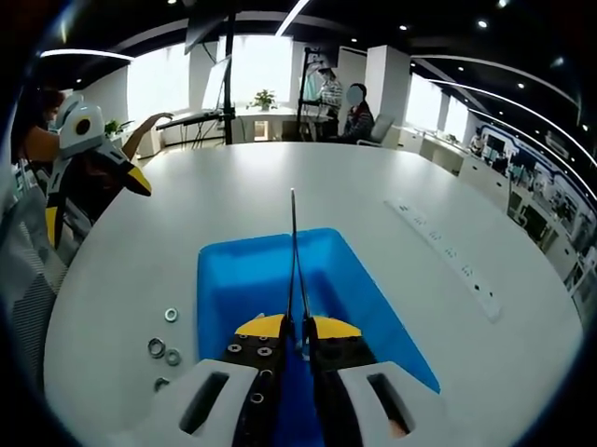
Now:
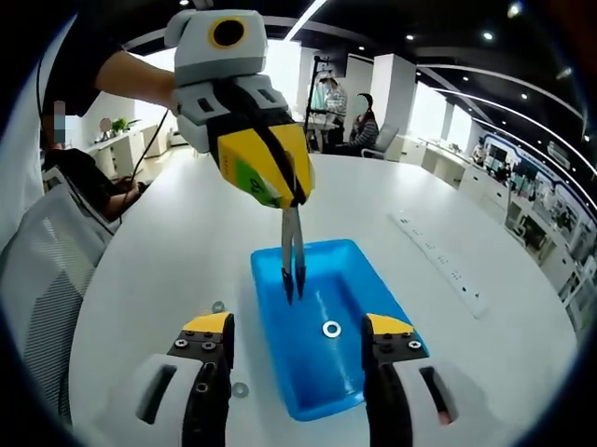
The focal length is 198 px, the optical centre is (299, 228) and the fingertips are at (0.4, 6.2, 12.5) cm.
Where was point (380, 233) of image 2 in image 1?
[376, 221]
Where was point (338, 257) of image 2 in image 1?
[318, 249]
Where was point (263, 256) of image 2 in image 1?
[216, 251]
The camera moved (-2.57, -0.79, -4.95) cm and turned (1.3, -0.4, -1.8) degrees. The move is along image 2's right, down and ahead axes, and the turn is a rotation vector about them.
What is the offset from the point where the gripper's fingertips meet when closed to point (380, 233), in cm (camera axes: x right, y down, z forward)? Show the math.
Same point in image 1: (376, 221)
Lens distortion: small
With the camera's turn undone = (376, 221) rotated by (-1.3, 0.4, 1.8) degrees = (378, 228)
Shift in y = 228 - 233 = -5 px, too small to triangulate
Depth by eye ≈ 34.3 cm
Right of the camera ≈ 14.8 cm
Down from the camera ≈ 0.9 cm
Offset = (right, down, depth) - fingertips = (14.8, 0.9, 34.3) - (0.4, 6.2, 12.5) = (14.4, -5.3, 21.8) cm
Would closing now pinch that exact spot? no
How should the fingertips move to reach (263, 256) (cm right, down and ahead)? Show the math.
Same point in image 1: (216, 251)
Lens distortion: too large to triangulate
Depth by eye ≈ 20.0 cm
Right of the camera = (x - centre x) × depth / focal length = (263 - 299) × 20.0 / 198 = -3.6 cm
Down from the camera = (y - centre y) × depth / focal length = (256 - 228) × 20.0 / 198 = 2.8 cm
Offset = (right, down, depth) - fingertips = (-3.6, 2.8, 20.0) - (0.4, 6.2, 12.5) = (-4.0, -3.4, 7.5) cm
Would closing now pinch that exact spot? no
